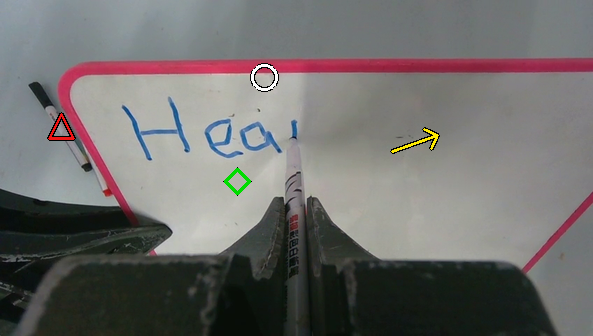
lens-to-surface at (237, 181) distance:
211 mm.
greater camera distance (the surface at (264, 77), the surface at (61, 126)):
The surface at (61, 126).
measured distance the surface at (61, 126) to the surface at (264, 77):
362 mm.
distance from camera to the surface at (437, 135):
183 mm.
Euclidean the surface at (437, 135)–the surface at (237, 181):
134 mm.
